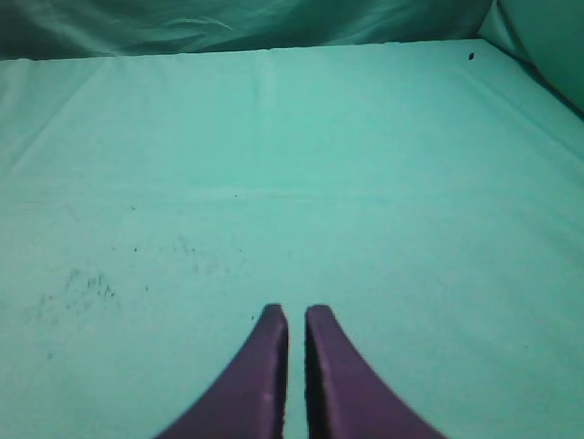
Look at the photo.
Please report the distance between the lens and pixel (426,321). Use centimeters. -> Approximately 28.8cm
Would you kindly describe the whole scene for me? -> A pale green, sheet-like surface fills most of the view, with faint straight crease lines and some dark marks and specks on the left. Two dark, blurry gripper fingers reach in from the bottom edge. Nothing appears to be held between them.
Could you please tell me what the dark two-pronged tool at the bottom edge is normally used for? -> It is normally used for gripping and picking up objects.
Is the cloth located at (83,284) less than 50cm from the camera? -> Yes
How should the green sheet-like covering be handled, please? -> Lift gently by an edge.
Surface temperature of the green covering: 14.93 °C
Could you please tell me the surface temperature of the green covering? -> The surface temperature of the green covering is 14.93 °C.
